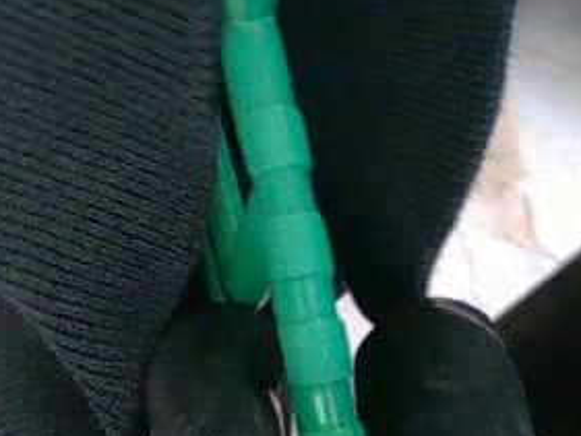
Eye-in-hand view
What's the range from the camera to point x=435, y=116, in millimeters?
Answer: Point x=435, y=116 sits about 93 mm away.
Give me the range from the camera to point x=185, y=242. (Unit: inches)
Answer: Estimated at 3.2 in.
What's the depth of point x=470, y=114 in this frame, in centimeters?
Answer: About 9.3 cm from the camera.
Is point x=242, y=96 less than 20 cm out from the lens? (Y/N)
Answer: Y
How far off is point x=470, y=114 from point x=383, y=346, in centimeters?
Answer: Best guess: 2.9 cm.
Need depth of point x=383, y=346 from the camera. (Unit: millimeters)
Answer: Close to 79 mm.
